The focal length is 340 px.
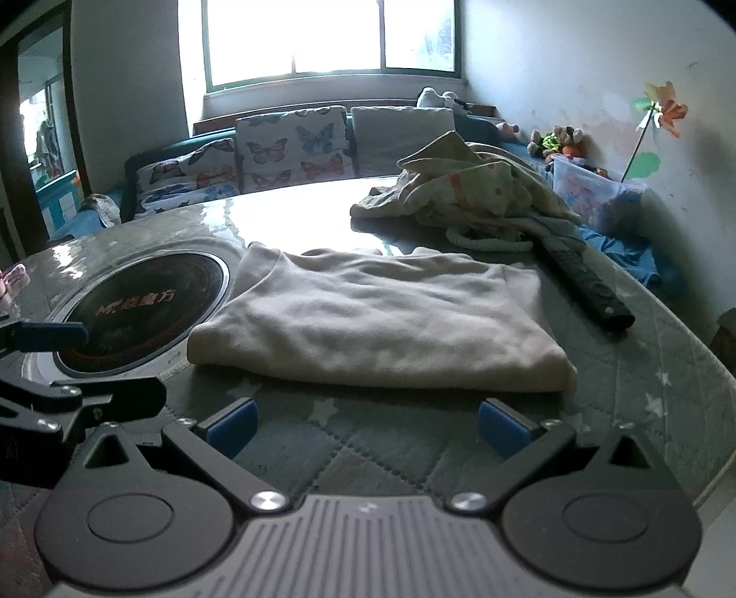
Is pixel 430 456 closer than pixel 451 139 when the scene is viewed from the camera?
Yes

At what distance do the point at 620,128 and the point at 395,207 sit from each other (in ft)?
4.987

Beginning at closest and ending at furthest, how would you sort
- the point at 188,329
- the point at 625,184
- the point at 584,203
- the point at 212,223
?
the point at 188,329, the point at 212,223, the point at 625,184, the point at 584,203

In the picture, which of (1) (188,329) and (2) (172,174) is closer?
(1) (188,329)

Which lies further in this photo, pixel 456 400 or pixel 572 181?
pixel 572 181

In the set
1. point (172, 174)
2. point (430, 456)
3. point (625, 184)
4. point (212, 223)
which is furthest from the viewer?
point (172, 174)

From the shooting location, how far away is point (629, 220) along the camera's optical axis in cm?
111.5

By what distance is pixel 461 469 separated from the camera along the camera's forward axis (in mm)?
173

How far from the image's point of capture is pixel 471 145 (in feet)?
1.369

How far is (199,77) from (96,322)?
8.095 feet

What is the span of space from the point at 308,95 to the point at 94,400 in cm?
270.0

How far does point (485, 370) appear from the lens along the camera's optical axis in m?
0.203

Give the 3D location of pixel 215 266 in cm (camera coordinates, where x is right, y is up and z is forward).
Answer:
(-18.8, 6.3, 38.1)

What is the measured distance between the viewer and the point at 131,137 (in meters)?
1.486

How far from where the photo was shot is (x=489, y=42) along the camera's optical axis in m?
1.800

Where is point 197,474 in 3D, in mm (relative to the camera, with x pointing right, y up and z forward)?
(-39, -35, 64)

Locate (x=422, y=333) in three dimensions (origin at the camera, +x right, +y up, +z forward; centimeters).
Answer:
(3.6, -1.1, 23.0)

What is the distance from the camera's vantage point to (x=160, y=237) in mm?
468

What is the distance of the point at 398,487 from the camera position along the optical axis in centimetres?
16.6

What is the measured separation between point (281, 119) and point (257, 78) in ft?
3.419

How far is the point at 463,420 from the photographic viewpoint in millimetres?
199

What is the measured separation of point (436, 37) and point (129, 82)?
238.8cm

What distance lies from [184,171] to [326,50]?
1.574m
